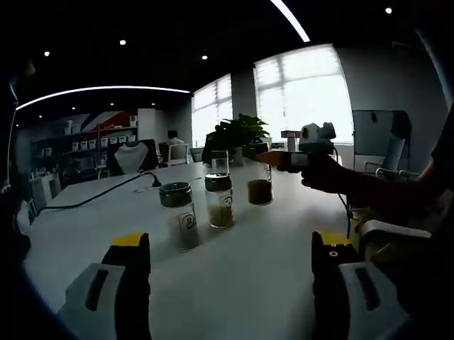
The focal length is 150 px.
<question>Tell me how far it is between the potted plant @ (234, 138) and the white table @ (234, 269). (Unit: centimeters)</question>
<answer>93.2</answer>
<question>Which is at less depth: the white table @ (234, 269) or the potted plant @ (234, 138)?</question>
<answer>white table</answer>
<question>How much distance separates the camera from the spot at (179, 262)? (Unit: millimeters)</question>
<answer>151</answer>
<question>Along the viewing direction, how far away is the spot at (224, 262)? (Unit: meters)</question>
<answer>0.156</answer>
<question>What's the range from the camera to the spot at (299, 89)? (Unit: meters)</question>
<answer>2.050</answer>
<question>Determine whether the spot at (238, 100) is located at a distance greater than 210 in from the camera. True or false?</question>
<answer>False</answer>
